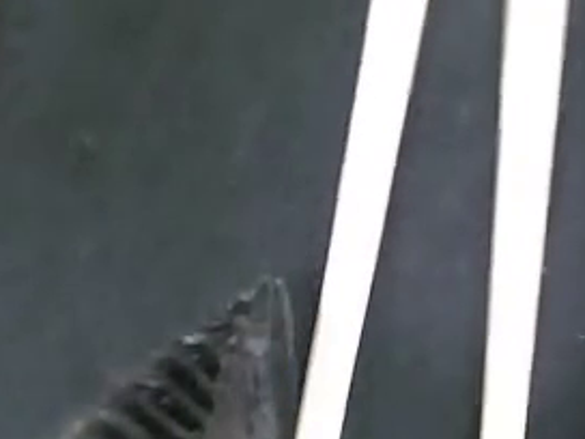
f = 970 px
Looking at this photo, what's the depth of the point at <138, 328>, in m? 0.131 m
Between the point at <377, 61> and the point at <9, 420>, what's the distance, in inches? 2.7 in
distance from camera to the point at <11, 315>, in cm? 13.1 cm
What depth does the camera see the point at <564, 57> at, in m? 0.117 m
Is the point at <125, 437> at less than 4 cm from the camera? no
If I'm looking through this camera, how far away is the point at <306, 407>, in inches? 5.3 in
